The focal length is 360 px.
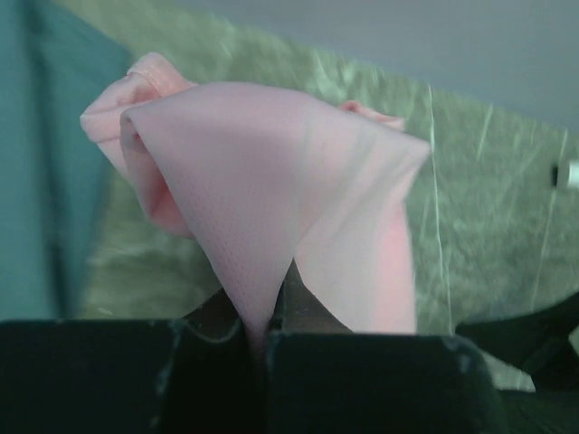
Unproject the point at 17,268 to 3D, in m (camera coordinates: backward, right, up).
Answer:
(-0.158, -0.122, -0.022)

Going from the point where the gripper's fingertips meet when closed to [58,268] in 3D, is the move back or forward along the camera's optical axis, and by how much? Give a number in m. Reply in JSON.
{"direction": "forward", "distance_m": 0.027}

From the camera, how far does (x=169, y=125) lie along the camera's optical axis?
12.9cm

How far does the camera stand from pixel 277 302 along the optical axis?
9.2cm

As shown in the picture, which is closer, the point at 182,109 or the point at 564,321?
the point at 182,109

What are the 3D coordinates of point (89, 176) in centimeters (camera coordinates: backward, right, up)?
(-19.1, -10.8, 2.3)

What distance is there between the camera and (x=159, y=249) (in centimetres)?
22.0

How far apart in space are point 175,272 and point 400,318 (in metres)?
0.168

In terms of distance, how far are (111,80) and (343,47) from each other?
0.172 m

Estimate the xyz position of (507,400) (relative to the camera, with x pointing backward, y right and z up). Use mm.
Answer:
(-248, 156, -129)

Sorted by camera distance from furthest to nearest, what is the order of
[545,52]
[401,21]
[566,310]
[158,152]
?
[566,310] > [545,52] > [401,21] > [158,152]

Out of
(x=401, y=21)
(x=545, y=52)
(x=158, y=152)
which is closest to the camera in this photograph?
(x=158, y=152)

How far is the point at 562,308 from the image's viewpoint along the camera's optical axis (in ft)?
1.021

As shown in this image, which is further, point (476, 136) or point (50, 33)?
point (476, 136)

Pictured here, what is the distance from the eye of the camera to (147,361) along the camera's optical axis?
0.031 m

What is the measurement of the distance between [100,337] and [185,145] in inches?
4.08

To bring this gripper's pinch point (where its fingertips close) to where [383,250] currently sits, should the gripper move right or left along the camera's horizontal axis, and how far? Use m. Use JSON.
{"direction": "right", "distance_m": 0.071}

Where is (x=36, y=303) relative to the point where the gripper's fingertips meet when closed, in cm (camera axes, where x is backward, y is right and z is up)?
(-1.3, -11.1, -2.1)

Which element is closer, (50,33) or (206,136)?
(206,136)

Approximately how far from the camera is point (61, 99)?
18.3 centimetres

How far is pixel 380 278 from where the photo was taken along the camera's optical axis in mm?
242

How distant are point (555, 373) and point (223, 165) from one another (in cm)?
35.1

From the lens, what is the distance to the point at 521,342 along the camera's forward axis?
32.4cm

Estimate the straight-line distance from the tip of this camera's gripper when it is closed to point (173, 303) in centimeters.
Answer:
10.7

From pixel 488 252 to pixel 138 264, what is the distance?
33.7 cm

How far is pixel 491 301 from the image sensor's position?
1.221 feet
